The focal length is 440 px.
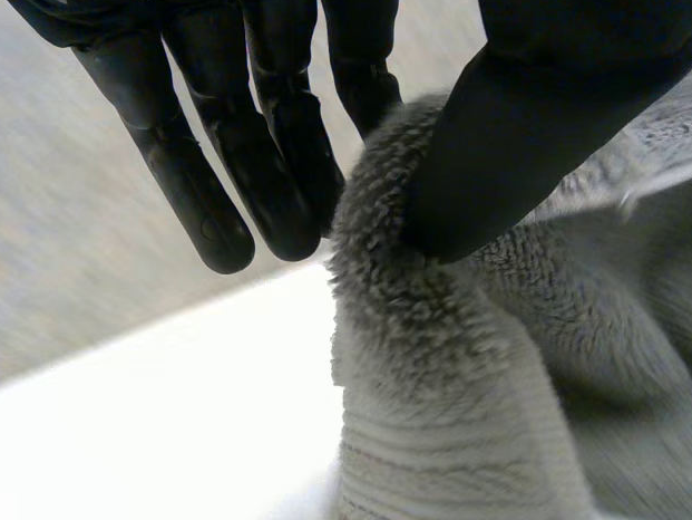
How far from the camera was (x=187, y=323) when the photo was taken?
61.2cm

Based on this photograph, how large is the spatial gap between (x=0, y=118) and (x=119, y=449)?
0.458 metres

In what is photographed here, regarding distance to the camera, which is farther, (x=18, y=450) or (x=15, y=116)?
(x=15, y=116)

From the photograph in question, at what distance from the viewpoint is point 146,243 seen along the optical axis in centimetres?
63.3

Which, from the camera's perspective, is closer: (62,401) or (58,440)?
(58,440)

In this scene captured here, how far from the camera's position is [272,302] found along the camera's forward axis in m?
0.588

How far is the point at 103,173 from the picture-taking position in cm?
59.7

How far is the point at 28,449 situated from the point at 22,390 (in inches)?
7.87

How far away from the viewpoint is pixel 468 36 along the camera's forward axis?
79.4 cm

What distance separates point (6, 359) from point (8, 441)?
0.718 ft

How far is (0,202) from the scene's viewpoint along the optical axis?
1.825 feet

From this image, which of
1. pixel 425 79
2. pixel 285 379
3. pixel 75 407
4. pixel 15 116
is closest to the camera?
pixel 285 379

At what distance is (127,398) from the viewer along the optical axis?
43.1cm

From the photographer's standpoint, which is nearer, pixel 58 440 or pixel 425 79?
pixel 58 440

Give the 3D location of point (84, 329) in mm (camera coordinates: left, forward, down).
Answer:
(374, 618, 100)

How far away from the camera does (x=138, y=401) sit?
0.418 meters

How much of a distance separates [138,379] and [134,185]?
28.7 cm

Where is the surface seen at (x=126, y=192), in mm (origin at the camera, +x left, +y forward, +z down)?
(309, 612, -95)

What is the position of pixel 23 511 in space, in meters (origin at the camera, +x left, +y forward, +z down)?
(0.227, 0.303, 0.177)

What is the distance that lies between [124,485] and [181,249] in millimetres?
404

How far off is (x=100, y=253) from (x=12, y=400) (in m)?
0.208

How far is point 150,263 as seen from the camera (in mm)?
640

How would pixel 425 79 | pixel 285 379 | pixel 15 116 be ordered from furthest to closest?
pixel 425 79 → pixel 15 116 → pixel 285 379
